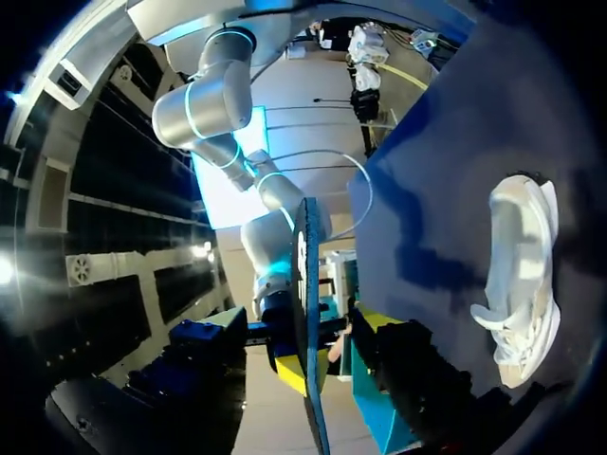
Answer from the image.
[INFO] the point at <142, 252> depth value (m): 3.50
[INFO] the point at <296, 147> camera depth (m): 2.11
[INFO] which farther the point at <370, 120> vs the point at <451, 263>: point at <370, 120>
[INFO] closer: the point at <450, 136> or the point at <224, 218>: point at <450, 136>
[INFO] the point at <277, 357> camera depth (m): 0.15
